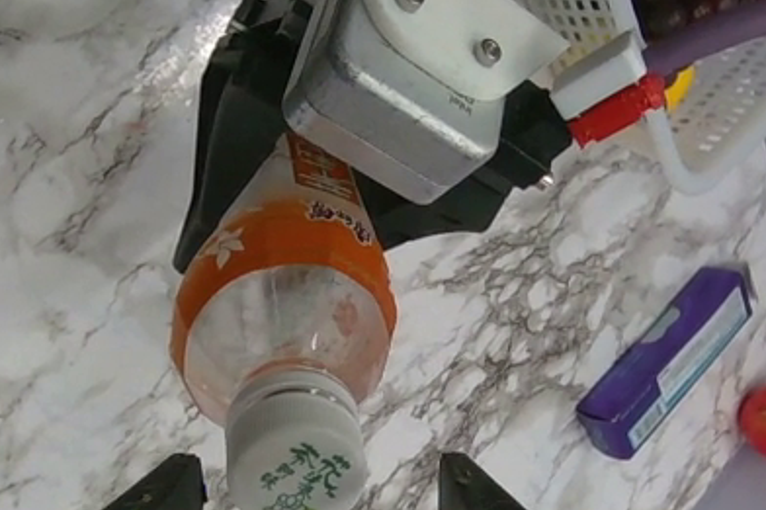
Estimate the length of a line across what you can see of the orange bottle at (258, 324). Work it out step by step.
True size ≈ 5.7 cm
Edges: (174, 308), (387, 349)
Size in pixels = √((387 - 174)² + (349 - 308)²) = 217 px
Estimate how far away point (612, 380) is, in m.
0.63
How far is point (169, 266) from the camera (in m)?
0.41
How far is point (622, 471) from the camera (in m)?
0.69
